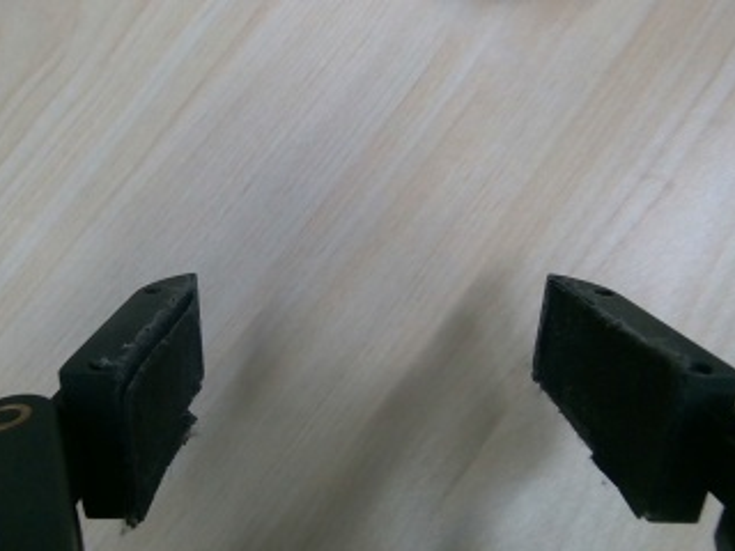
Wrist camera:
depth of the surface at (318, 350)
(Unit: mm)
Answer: About 120 mm.
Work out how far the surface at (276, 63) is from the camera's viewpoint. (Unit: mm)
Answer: That's 131 mm.
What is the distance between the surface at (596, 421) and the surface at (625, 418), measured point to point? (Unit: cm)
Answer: About 0.7 cm apart.
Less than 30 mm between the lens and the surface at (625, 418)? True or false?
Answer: false
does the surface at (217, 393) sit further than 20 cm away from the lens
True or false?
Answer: false
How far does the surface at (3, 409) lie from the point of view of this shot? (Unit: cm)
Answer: 6.0 cm.
